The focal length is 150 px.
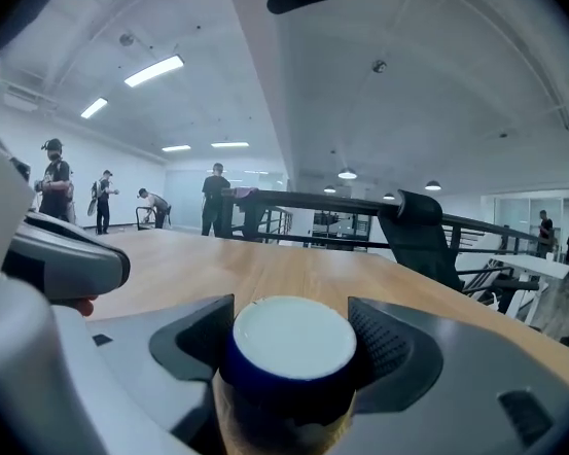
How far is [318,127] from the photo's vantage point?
134.13 inches

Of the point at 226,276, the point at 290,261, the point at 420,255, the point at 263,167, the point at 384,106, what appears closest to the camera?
the point at 226,276

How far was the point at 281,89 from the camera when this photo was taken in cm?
129.6

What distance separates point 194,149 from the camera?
16.038 ft

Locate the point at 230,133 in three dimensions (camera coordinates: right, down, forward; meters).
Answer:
(-1.644, -2.838, 4.143)

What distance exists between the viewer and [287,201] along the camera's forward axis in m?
0.812

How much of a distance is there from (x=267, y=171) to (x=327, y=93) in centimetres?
322.8

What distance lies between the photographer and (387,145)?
3.482 meters

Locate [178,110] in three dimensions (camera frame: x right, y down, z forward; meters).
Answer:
(-2.797, -3.009, 3.012)

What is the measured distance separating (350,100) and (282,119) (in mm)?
1790

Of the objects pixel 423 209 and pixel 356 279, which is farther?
pixel 423 209

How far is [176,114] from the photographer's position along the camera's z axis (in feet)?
10.316

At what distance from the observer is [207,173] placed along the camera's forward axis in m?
5.098

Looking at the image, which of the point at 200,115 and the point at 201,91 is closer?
the point at 201,91

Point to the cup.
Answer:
[285, 366]

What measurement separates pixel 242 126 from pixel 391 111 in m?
3.760

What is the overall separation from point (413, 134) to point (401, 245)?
4.132 meters

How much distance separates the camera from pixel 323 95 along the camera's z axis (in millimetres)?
2439
